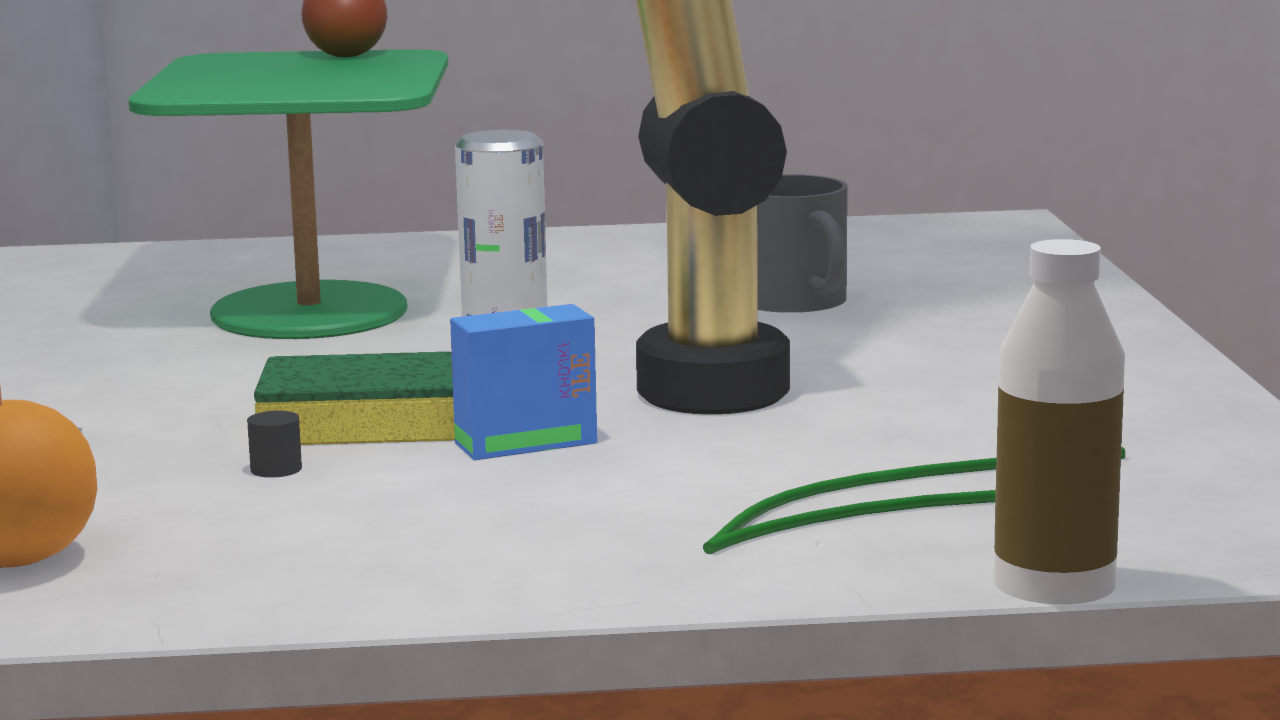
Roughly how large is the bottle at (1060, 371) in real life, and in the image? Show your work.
Physical span ≈ 16.1 cm
Edge pixels: (1054, 603), (1065, 239)
Span in the image = √((1065 − 1054)² + (603 − 239)²) = 364 px
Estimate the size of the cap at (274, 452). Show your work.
Physical span ≈ 3.4 cm
Edge pixels: (272, 411), (276, 476)
Span in the image = √((276 − 272)² + (476 − 411)²) = 65 px
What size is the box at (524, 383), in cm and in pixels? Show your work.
Physical span ≈ 7.6 cm
Edge pixels: (521, 310), (527, 452)
Span in the image = √((527 − 521)² + (452 − 310)²) = 142 px
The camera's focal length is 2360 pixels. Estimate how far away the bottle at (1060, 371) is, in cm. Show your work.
Distance = focal length × physical span / span in the image = 2360 × 16.1 / 364 = 104.4 cm
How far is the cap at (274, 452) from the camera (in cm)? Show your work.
Distance = focal length × physical span / span in the image = 2360 × 3.4 / 65 = 123.4 cm
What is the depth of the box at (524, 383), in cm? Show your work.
Distance = focal length × physical span / span in the image = 2360 × 7.6 / 142 = 126.3 cm
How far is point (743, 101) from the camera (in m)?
1.29
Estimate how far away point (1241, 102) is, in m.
3.60
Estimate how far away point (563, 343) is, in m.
1.26
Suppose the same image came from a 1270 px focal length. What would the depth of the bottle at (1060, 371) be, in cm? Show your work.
Distance = focal length × physical span / span in the image = 1270 × 16.1 / 364 = 56.2 cm
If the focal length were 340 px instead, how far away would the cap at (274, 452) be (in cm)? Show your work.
Distance = focal length × physical span / span in the image = 340 × 3.4 / 65 = 17.8 cm
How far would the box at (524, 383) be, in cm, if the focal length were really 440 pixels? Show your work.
Distance = focal length × physical span / span in the image = 440 × 7.6 / 142 = 23.5 cm
